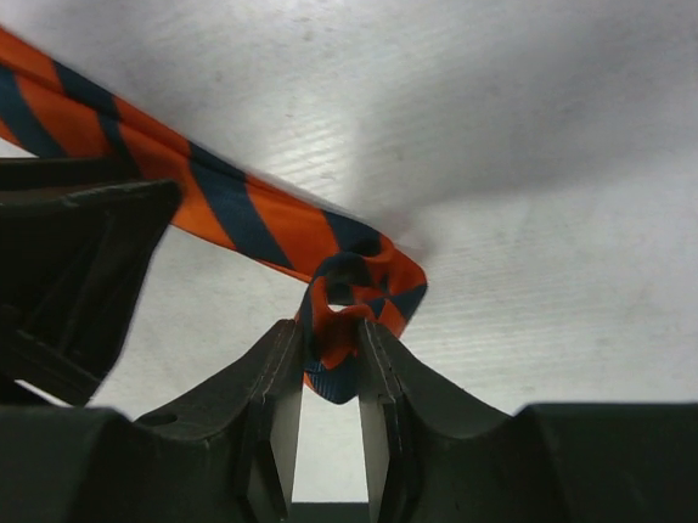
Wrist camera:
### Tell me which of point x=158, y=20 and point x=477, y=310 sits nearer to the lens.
point x=158, y=20

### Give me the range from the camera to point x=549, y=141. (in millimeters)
around 166 mm

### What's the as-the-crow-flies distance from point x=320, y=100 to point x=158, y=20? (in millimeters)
around 63 mm

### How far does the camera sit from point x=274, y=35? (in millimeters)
around 162 mm

